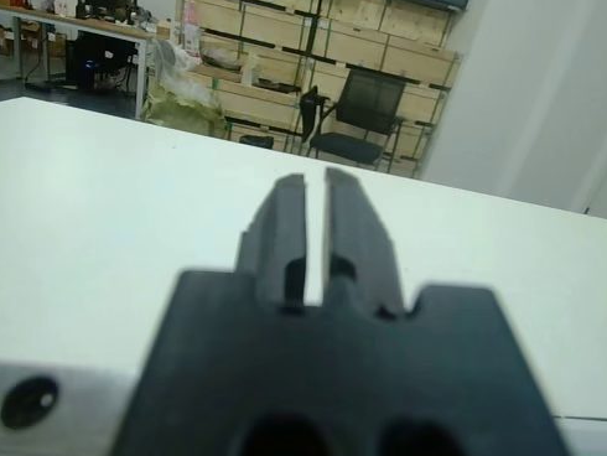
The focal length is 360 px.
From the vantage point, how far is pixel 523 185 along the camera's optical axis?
2496 millimetres

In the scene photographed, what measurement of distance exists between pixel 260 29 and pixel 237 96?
623mm

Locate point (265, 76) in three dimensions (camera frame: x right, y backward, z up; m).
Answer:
(-0.316, -3.002, 1.268)

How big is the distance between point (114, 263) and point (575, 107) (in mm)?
2815

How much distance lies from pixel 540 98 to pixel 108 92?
12.558 ft

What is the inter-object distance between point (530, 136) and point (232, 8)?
243.3 centimetres

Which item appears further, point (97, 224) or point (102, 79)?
point (102, 79)

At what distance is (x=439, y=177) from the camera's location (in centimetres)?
264.9

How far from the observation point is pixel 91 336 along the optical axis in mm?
246

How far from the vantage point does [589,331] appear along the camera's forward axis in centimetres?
35.8

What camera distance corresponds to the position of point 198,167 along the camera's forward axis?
534mm

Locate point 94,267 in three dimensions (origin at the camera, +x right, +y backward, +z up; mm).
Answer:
(-171, -306, -32)

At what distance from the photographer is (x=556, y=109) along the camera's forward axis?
2.27 metres

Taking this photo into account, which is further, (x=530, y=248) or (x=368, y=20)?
(x=368, y=20)

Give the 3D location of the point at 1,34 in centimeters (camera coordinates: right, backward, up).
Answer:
(-299.5, -355.2, 192.3)

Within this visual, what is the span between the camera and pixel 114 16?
3326mm

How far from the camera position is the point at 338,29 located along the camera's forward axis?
2677 millimetres

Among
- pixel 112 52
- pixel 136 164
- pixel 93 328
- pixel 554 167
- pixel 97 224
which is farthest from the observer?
pixel 112 52

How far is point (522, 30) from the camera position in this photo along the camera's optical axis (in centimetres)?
216.6

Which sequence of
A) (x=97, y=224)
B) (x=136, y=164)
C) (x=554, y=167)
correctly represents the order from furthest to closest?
(x=554, y=167) → (x=136, y=164) → (x=97, y=224)

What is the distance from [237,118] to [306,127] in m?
0.61

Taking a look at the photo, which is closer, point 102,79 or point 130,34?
point 130,34

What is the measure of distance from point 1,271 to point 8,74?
430.0 cm
